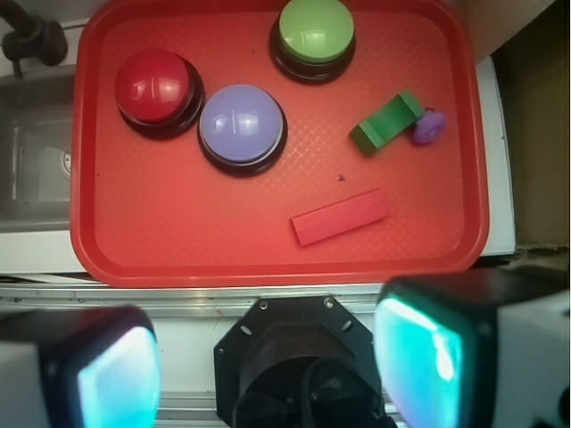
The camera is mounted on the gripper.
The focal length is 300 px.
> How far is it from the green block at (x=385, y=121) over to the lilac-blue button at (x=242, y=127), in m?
0.135m or so.
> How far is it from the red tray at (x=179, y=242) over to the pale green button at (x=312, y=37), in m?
0.232m or so.
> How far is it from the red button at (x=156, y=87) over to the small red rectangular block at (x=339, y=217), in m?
0.208m or so.
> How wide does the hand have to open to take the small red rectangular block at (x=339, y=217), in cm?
I'd put it at 2.9cm.
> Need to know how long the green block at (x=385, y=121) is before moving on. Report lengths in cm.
It comes to about 6.7cm.
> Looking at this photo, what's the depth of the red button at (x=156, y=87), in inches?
Close to 10.4in.
